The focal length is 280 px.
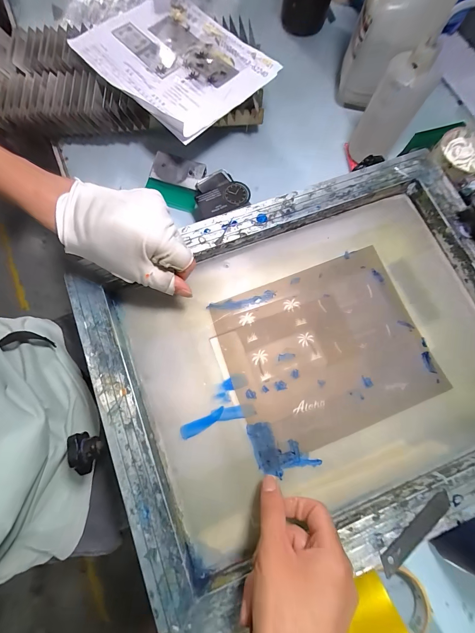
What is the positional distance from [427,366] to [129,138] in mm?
618

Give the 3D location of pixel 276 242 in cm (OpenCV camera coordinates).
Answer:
(5.1, -10.0, 38.0)

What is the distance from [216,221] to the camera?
0.352 metres

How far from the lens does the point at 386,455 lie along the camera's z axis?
1.010 feet

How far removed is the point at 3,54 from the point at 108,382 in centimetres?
69.2

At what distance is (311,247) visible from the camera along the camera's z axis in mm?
377

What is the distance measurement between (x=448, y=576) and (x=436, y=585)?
20mm

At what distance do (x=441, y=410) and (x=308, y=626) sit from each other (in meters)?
0.256

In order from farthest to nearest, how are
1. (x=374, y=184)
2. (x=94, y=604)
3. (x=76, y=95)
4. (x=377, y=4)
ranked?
(x=94, y=604) > (x=76, y=95) > (x=377, y=4) > (x=374, y=184)

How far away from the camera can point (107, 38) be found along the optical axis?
0.510 meters

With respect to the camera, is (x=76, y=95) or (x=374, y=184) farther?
(x=76, y=95)

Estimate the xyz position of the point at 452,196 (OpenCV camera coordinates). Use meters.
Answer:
(0.275, -0.154, 0.372)

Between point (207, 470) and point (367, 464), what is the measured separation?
0.175 meters

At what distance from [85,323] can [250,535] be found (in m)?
0.283

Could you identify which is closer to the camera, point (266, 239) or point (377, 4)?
point (266, 239)

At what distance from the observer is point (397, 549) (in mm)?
260

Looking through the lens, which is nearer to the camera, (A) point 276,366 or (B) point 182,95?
(A) point 276,366

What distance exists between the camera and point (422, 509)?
0.888 ft

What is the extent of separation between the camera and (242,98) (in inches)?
17.27

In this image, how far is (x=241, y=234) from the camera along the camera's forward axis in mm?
348

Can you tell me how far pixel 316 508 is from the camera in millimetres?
251

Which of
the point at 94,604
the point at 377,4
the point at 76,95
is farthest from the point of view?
the point at 94,604

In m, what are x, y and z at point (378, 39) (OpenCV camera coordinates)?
(0.223, -0.441, 0.464)
